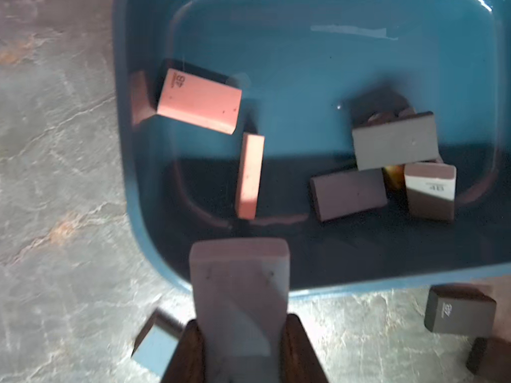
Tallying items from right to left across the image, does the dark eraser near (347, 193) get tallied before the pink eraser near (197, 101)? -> yes
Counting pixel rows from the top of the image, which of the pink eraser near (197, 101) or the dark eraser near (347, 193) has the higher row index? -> the dark eraser
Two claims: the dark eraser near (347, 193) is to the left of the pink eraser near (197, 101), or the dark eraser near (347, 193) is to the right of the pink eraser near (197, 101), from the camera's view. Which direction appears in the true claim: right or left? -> right
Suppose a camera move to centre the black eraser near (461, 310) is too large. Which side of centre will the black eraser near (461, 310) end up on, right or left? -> left
